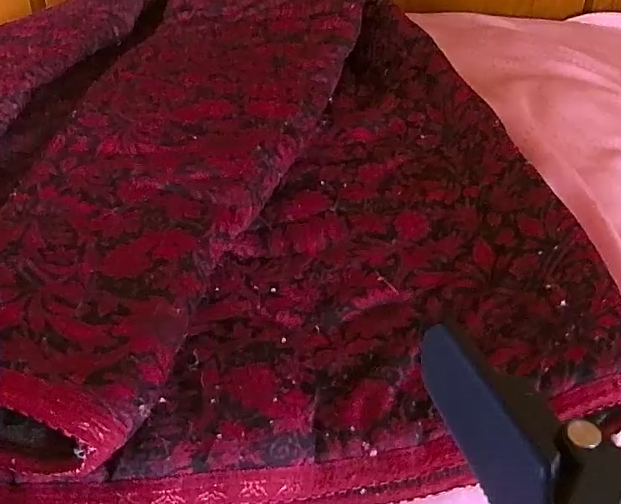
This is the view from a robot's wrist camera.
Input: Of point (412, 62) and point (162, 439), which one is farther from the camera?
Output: point (412, 62)
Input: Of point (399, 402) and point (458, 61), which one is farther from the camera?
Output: point (458, 61)
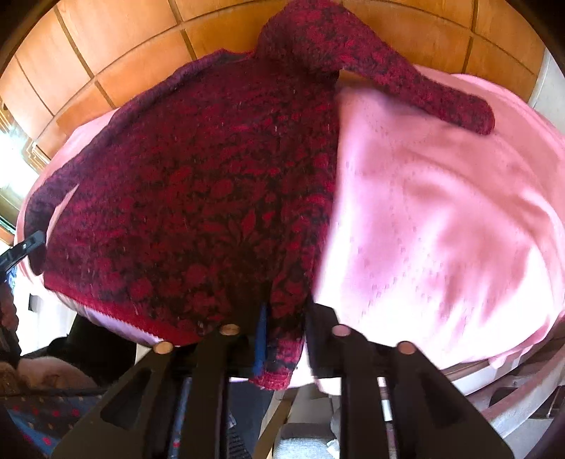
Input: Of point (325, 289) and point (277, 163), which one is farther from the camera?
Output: point (277, 163)
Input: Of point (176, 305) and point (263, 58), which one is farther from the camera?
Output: point (263, 58)
